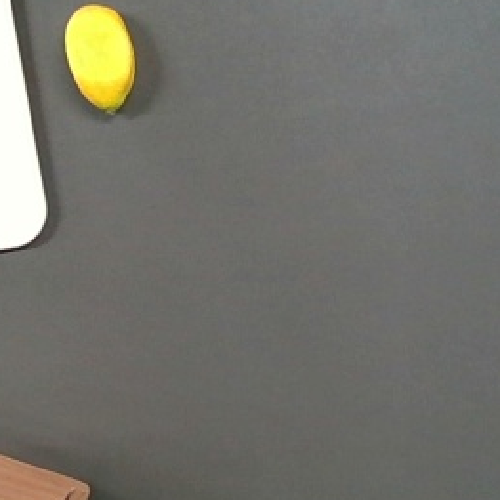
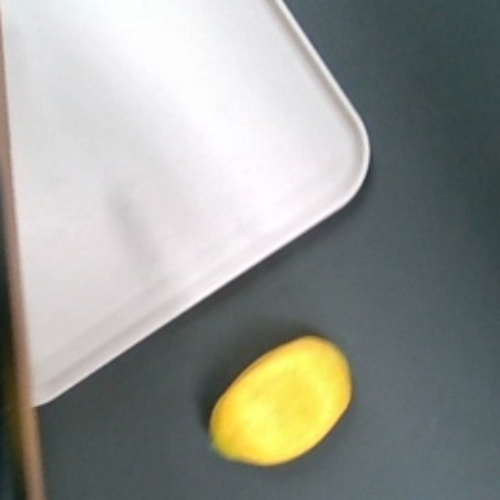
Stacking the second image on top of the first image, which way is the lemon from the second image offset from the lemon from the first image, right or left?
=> right
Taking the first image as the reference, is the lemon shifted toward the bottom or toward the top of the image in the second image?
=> toward the bottom
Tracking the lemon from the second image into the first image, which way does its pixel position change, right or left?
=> left
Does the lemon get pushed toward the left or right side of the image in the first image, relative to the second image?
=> left
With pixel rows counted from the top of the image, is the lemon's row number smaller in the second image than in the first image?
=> no
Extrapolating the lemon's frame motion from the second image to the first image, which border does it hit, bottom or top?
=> top
